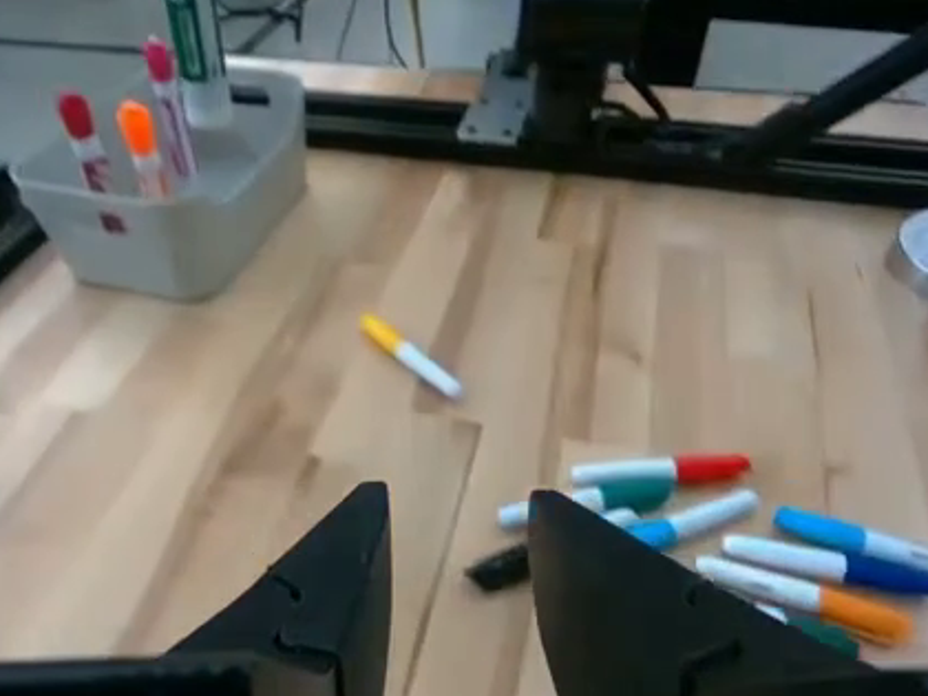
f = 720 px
How far ahead of the fingertips, along the gripper's axis, is the orange marker at (x=133, y=113)? Use millimeters. Answer in JSON.
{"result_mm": 351}
In its own camera frame, must the tool tip rise or drop to point straight at the orange marker at (x=133, y=113)? Answer in JSON.
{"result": "up"}
For alignment with the orange marker at (x=133, y=113), is a left correction of the hand required? Answer in JSON.
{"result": true}
Please check if the fingers are aligned to the orange-capped white marker at (x=378, y=330) within 30 millimetres. Answer in JSON.
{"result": false}
sideways offset the green-labelled marker at (x=644, y=493) vs gripper
Use millimeters. Answer in JSON. Use signs: + is left.
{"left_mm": -107}
the depth at the green-labelled marker at (x=644, y=493)? Use millimeters. Answer in JSON.
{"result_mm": 349}
